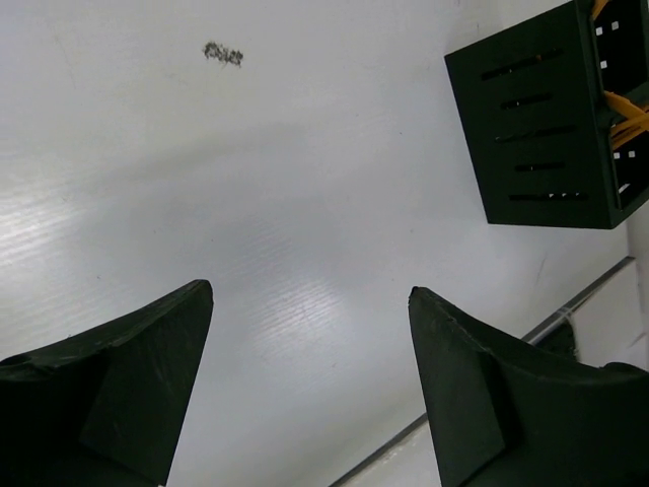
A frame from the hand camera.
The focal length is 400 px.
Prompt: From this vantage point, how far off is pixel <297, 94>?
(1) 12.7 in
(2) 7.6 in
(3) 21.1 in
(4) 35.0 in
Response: (1)

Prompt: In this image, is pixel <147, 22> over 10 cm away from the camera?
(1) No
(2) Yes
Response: (2)

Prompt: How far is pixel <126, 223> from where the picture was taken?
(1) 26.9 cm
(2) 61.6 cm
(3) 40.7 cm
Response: (1)

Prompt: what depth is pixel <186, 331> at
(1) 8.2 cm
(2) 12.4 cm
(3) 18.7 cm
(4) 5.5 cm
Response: (2)

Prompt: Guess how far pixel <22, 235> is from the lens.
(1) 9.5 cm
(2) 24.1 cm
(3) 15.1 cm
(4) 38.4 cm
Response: (2)

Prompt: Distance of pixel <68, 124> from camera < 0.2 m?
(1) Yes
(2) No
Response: (2)

